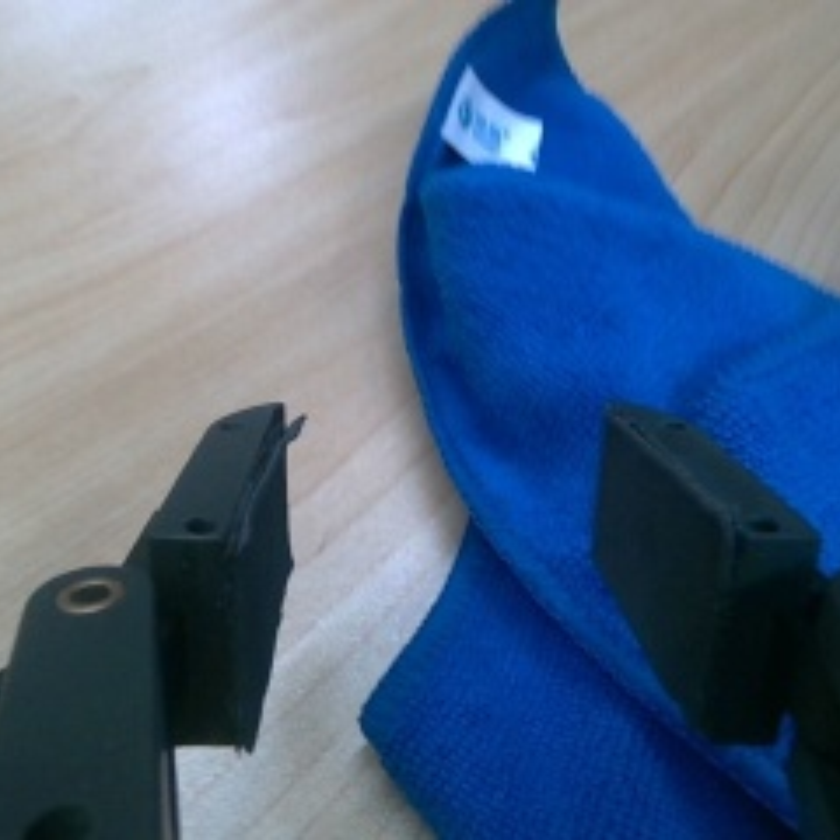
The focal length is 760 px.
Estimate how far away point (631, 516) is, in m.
0.090
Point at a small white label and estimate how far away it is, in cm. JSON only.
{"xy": [491, 131], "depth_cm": 19.8}
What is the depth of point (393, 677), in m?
0.118
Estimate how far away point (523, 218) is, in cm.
15.0
